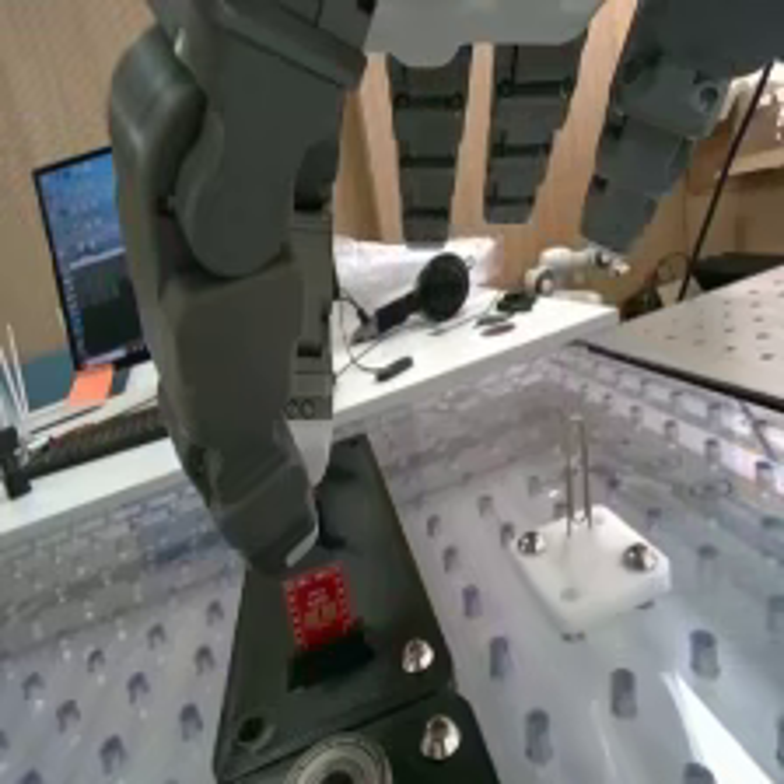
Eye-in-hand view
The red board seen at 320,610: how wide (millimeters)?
17 mm
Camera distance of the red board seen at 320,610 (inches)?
5.9 in
